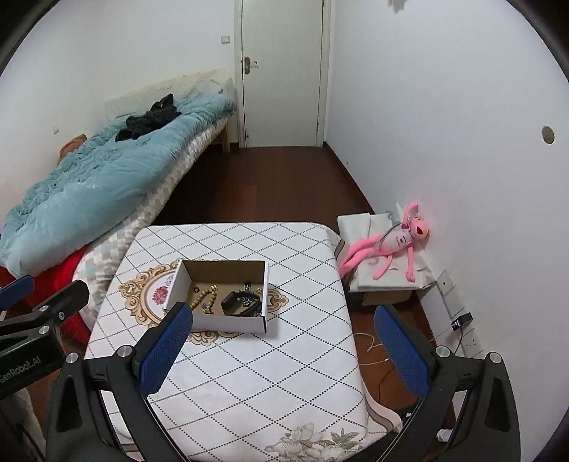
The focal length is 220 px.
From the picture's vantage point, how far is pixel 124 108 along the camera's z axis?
5.191 feet

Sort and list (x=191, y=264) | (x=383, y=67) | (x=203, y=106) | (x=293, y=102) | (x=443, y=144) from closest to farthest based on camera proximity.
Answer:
(x=191, y=264) → (x=443, y=144) → (x=383, y=67) → (x=203, y=106) → (x=293, y=102)

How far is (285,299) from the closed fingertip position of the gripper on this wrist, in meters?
0.315

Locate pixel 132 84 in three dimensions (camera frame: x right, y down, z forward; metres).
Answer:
(-1.633, -1.707, 1.471)

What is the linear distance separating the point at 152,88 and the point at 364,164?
7.168ft

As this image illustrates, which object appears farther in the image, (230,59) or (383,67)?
(230,59)

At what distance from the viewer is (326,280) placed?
46.7cm

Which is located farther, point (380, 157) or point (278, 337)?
point (380, 157)

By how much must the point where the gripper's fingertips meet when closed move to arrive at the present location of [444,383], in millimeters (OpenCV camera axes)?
(52, 10, -84)

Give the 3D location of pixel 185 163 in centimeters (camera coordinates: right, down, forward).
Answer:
(-50.9, -40.8, 101.1)

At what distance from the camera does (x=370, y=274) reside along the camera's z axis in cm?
78.4

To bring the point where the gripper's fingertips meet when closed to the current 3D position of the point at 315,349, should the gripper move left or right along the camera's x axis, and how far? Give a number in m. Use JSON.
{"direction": "right", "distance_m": 0.056}

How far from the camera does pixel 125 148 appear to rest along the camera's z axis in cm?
101.2

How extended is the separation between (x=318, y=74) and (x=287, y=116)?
1.894 feet

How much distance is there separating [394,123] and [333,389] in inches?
44.85

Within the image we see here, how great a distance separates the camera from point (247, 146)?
2274mm

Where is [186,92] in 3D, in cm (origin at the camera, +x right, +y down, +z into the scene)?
(-93.5, -144.6, 161.4)

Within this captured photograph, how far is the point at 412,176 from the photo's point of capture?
826mm

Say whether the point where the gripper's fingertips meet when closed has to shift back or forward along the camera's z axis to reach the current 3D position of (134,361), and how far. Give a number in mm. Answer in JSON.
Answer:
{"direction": "back", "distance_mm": 72}

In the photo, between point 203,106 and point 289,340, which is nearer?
point 289,340

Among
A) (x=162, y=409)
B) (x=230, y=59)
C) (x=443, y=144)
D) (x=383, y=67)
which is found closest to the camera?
(x=162, y=409)

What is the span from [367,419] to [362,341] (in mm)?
554

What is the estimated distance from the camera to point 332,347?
0.356 m

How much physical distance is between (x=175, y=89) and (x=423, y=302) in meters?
2.557

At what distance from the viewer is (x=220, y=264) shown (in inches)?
16.49

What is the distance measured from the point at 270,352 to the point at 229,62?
7.671 ft

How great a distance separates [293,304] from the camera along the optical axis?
16.72 inches
